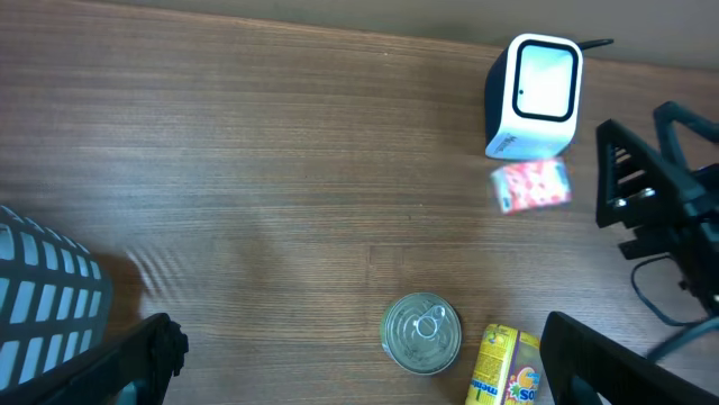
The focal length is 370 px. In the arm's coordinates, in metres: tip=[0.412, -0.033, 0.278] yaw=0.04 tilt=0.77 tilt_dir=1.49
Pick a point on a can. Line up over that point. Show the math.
Can: at (420, 330)
Spot straight below the gripper: (324, 321)
Error right in the image ≈ 0.092 m
Error up in the image ≈ -0.007 m
Image right, in the arm's axes = (cos(yaw), sin(yaw)) = (cos(0.04), sin(0.04)) = (0.999, 0.040)
Image up, in the arm's axes = (-sin(yaw), cos(yaw)) = (-0.040, 0.999)
Move = error right × image right + error up × image up = 0.092 × (0.999, 0.040) + (-0.007) × (-0.040, 0.999) = (0.092, -0.003) m
Target = tip + move = (0.412, -0.033) + (0.092, -0.003) = (0.504, -0.036) m
Distance to move = √(0.092² + (-0.003)²) = 0.092 m
Lined up to begin with (within 0.02 m)? 0.092 ≥ 0.02, so no
